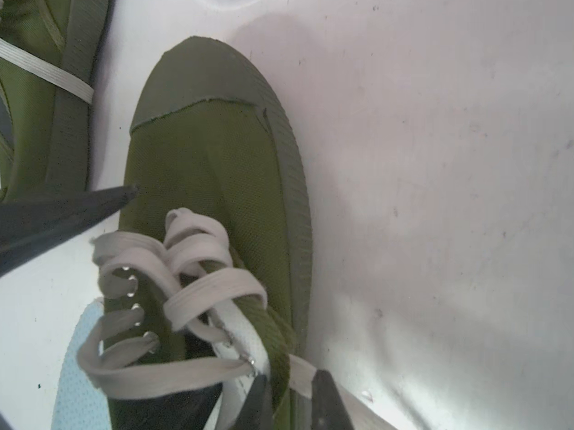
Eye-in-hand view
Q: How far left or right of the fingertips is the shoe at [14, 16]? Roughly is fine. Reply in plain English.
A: With respect to the gripper tips, the lateral displacement of the shoe at [14, 16] is 20 cm to the left.
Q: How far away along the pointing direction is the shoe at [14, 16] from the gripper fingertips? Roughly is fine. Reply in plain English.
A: Looking down the gripper's axis, the fingertips are behind the shoe at [14, 16] by 21 cm.
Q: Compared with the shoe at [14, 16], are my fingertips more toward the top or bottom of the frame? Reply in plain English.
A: The fingertips are nearer the bottom of the frame than the shoe at [14, 16].
